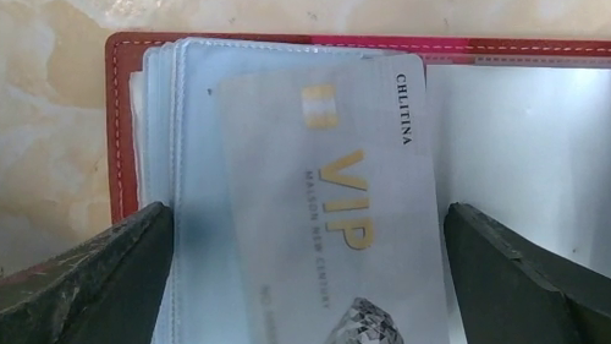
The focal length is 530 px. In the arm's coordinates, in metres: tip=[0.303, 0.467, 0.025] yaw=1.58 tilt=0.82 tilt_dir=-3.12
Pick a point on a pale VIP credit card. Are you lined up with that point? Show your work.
Pale VIP credit card: at (324, 126)
Going straight down, the gripper lands at: (312, 212)
Offset right in the picture: about 0.004 m
Offset up in the picture: about 0.024 m
Picture right, in the arm's axes = (cos(yaw), sin(yaw)) = (cos(1.58), sin(1.58)) = (-0.009, 1.000)
Picture up, in the arm's axes = (-sin(yaw), cos(yaw)) = (-1.000, -0.009)
Move = offset right * picture right + offset up * picture up = 0.004 * (-0.009, 1.000) + 0.024 * (-1.000, -0.009) = (-0.024, 0.004) m
New position = tip + move = (0.303, 0.467) + (-0.024, 0.004) = (0.279, 0.471) m
Distance to move = sqrt((-0.024)^2 + 0.004^2) = 0.024 m
Lined up (within 0.02 m)? 0.024 >= 0.02, so no
